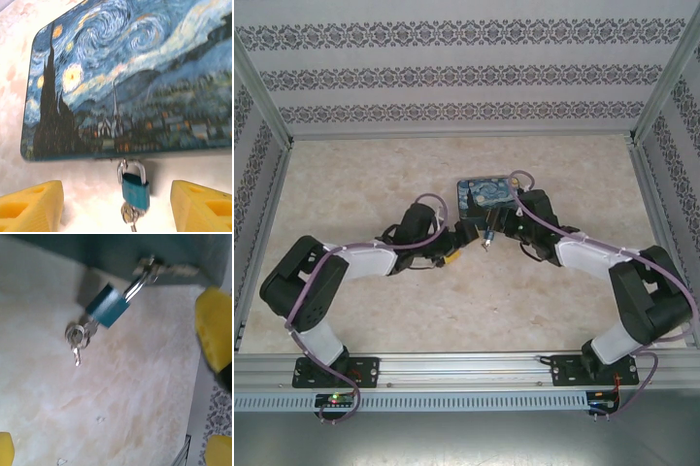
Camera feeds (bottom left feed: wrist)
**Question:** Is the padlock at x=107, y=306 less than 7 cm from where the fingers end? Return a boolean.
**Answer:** false

